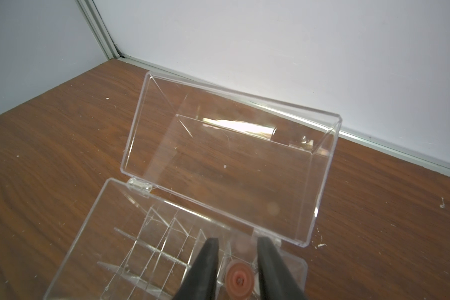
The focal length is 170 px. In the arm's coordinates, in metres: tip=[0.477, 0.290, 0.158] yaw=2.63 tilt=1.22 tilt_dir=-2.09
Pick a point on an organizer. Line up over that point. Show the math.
Organizer: at (228, 155)
Going straight down, the gripper lands at: (229, 282)
Error right in the picture ~ -0.003 m
Error up in the picture ~ 0.176 m
Picture right, in the arm's axes = (cos(yaw), sin(yaw)) = (cos(2.63), sin(2.63)) = (-0.872, 0.490)
Picture up, in the arm's axes = (-sin(yaw), cos(yaw)) = (-0.490, -0.872)
Move = error right * picture right + error up * picture up = -0.003 * (-0.872, 0.490) + 0.176 * (-0.490, -0.872) = (-0.084, -0.155) m
New position = tip + move = (0.477, 0.290) + (-0.084, -0.155) = (0.393, 0.135) m
Length of the move = sqrt((-0.084)**2 + (-0.155)**2) = 0.176 m
Lined up already (within 0.02 m)? 0.176 >= 0.02, so no
